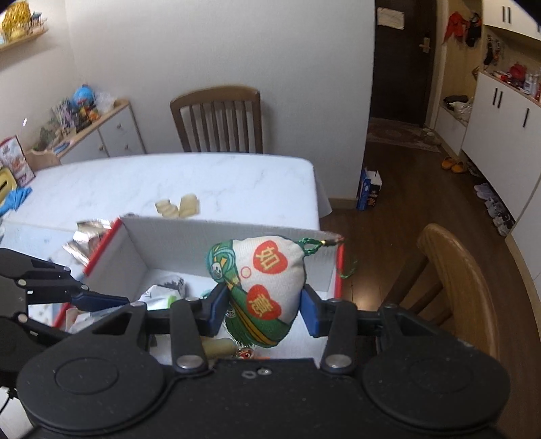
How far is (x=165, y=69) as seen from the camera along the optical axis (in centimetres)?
100.3

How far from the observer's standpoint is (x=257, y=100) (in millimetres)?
1004

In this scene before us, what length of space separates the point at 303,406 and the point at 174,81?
1370 mm

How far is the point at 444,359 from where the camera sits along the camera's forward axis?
4.8 cm

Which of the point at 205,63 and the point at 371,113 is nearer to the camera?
the point at 205,63

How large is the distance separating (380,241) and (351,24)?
113.1 centimetres

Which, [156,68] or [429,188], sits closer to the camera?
[156,68]

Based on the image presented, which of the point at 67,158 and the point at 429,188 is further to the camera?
the point at 429,188

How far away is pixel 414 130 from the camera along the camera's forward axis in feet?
7.46

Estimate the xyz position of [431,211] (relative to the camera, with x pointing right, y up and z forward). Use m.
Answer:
(1.135, 0.127, 1.456)

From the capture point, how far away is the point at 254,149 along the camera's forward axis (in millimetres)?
1226

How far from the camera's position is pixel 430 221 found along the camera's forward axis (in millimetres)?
1394

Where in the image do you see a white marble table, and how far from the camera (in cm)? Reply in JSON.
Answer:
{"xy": [169, 182], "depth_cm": 52.7}

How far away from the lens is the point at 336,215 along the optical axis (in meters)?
1.47

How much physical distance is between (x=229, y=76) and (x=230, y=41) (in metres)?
0.18

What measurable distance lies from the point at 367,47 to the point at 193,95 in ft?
2.74

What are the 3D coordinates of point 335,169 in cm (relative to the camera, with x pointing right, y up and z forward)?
(38.7, 33.9, 133.3)

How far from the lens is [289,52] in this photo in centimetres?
91.0
